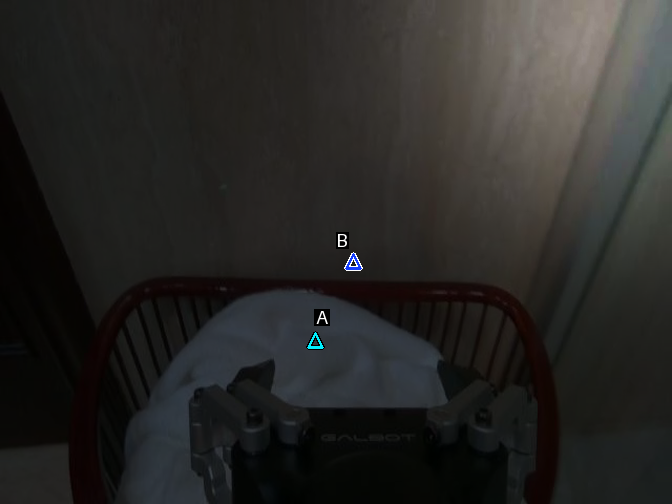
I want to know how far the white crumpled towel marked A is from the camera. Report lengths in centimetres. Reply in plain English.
Somewhere near 31.6 cm.
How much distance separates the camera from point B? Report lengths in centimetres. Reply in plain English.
About 35.1 cm.
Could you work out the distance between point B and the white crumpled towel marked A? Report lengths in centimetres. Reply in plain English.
Roughly 7.5 cm in a straight line.
